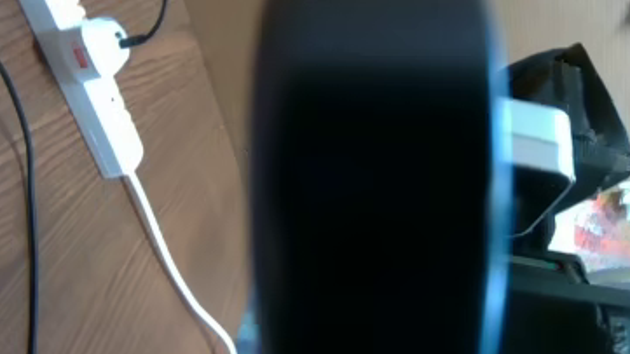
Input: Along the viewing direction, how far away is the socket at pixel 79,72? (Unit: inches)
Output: 20.9 in
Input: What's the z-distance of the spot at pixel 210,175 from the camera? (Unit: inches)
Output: 34.3 in
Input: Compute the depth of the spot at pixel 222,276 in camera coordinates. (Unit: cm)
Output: 84.1 cm
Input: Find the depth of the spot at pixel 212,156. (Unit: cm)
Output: 89.4 cm
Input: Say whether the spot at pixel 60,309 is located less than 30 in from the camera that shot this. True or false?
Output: true
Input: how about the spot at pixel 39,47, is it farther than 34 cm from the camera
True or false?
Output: true
